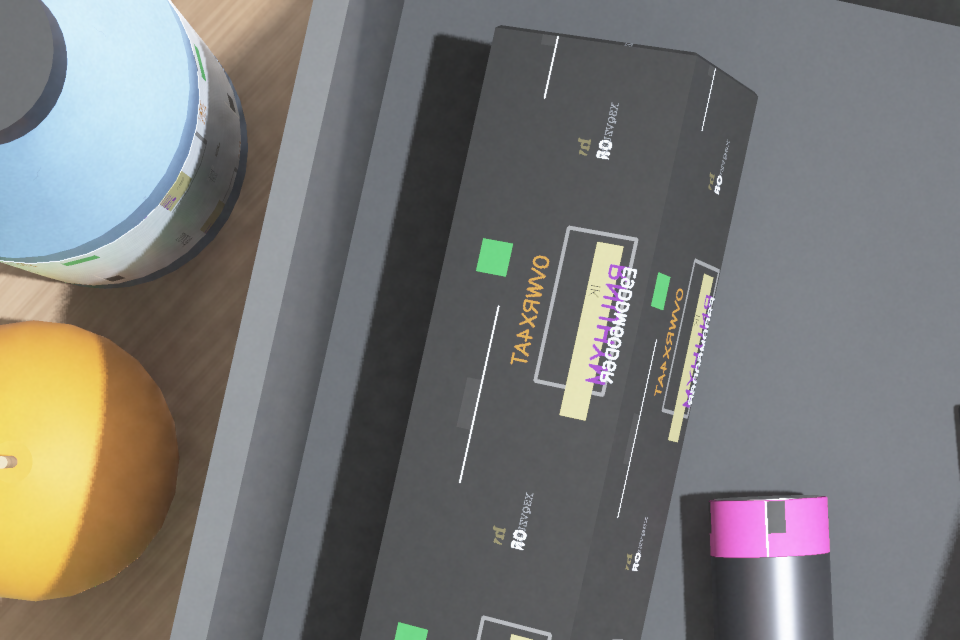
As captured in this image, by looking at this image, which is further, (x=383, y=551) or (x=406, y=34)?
(x=406, y=34)

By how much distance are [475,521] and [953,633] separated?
118 mm

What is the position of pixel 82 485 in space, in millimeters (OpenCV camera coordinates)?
(-82, 34, 506)

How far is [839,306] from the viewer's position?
21.84 inches

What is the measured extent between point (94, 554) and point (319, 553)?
6.0 cm

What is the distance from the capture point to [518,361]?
51.0cm

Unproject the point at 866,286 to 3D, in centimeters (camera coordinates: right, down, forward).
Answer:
(8.7, -0.8, 55.5)

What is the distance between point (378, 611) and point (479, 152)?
9.9cm

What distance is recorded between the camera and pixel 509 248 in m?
0.514

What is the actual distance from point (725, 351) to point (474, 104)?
0.080m

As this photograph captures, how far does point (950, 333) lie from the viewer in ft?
1.818

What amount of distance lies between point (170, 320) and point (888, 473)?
166 mm

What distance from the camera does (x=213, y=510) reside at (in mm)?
438

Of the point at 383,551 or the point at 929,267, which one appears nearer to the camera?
the point at 383,551

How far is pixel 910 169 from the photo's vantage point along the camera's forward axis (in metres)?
0.556

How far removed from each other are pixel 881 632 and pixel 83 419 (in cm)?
18.4

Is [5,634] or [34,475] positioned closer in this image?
[34,475]

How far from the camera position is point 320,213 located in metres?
0.474

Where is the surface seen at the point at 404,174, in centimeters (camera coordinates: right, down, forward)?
(-1.7, -3.3, 55.8)

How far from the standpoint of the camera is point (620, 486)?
50.7 cm

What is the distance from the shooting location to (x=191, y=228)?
0.525 m
